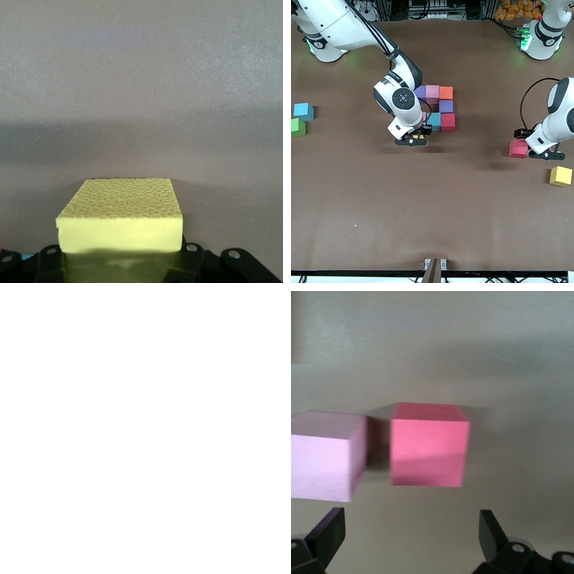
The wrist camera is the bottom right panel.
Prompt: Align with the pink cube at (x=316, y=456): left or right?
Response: left

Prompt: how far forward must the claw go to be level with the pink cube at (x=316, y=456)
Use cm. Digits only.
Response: 1.8

